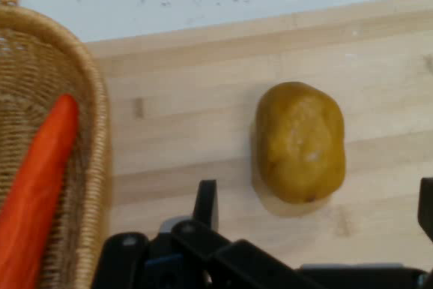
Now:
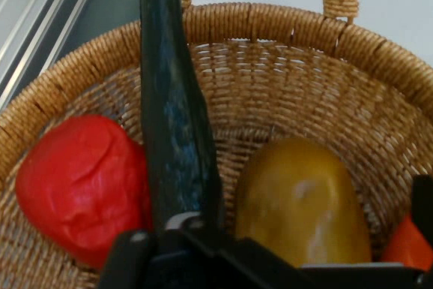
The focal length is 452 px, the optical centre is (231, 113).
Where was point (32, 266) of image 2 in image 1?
out of view
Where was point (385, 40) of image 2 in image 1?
[33, 12]
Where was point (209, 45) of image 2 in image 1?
out of view
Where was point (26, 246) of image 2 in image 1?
out of view
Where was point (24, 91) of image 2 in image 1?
out of view
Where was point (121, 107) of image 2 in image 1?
out of view
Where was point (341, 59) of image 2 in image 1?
[19, 31]
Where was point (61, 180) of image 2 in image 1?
out of view
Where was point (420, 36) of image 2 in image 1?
[121, 13]
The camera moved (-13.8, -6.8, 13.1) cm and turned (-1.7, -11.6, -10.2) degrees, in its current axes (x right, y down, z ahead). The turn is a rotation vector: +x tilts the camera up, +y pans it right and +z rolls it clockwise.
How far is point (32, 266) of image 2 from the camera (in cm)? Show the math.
Match in image 1: out of view, so can't triangulate
Depth by eye ~ 25.5 cm
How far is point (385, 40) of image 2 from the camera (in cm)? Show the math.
Match in image 1: (33, 12)
Lens distortion: small
Corrected for the turn = (33, 12) rotated by (1.7, 11.6, 10.2) degrees = (153, -20)
Parallax in x = 153 - 385 = -232 px
Pixels from centre = 153 - 231 = -78 px
Depth = (focal length * move right - pixels from centre * move ahead) / parallax = (452 * (-13.8) - (-78) * 13.1) / (-232) = (-6237.6 - (-1021.8)) / (-232) = -5215.8 / (-232) = 22.5 cm
